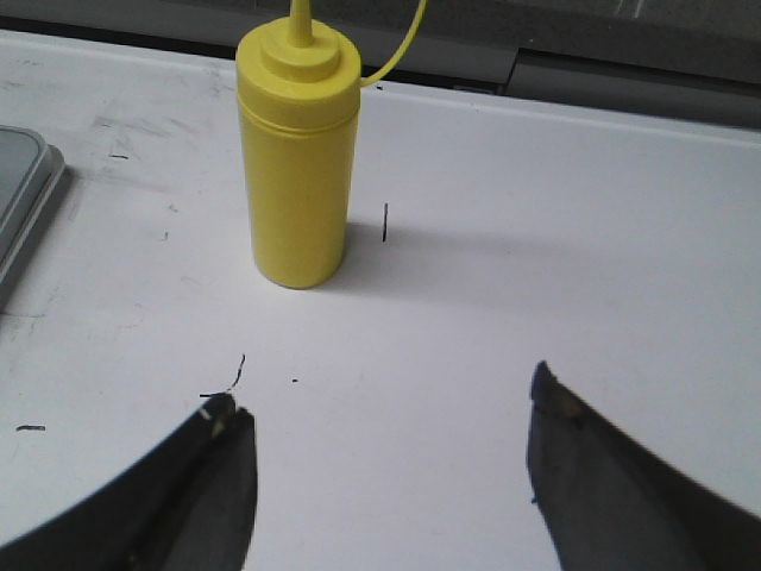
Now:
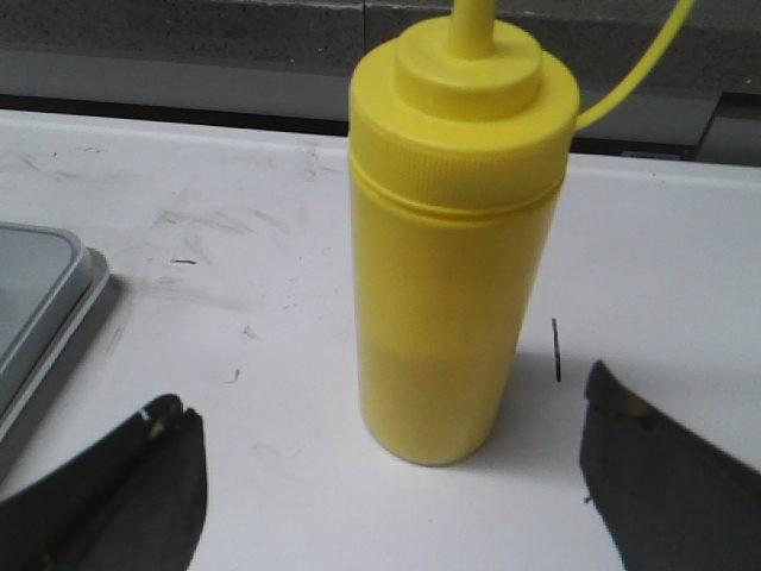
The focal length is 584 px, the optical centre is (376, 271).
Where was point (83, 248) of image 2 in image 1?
[46, 144]
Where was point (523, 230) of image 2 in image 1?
[333, 140]
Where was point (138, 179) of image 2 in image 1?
[73, 89]
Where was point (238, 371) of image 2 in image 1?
[167, 233]
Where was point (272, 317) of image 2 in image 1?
[190, 198]
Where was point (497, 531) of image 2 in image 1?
[336, 324]
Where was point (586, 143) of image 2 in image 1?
[429, 78]
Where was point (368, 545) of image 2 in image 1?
[257, 332]
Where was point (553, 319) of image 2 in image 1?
[386, 203]
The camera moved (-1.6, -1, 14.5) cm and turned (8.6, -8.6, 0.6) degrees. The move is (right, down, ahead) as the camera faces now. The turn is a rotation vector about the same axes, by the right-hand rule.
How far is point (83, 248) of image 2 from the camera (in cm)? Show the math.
Match in image 1: (46, 144)
Lens distortion: small
With the camera's turn undone = (46, 144) rotated by (-8.6, 8.6, -0.6) degrees = (158, 242)
Disparity in x = 158 − 83 = 75 px
Pixels from centre = 158 − 376 = -218 px
Depth = (focal length × move right − pixels from centre × move ahead) ÷ disparity = (584 × (-1.6) − (-218) × 14.5) ÷ 75 = (-934.4 − (-3161)) ÷ 75 = 2226.6 ÷ 75 = 29.7 cm
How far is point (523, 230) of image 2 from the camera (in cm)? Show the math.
Match in image 1: (333, 140)
Lens distortion: small
With the camera's turn undone = (333, 140) rotated by (-8.6, 8.6, -0.6) degrees = (420, 230)
Disparity in x = 420 − 523 = -103 px
Pixels from centre = 420 − 376 = 44 px
Depth = (focal length × move right − pixels from centre × move ahead) ÷ disparity = (584 × (-1.6) − 44 × 14.5) ÷ (-103) = (-934.4 − 638) ÷ (-103) = -1572.4 ÷ (-103) = 15.3 cm
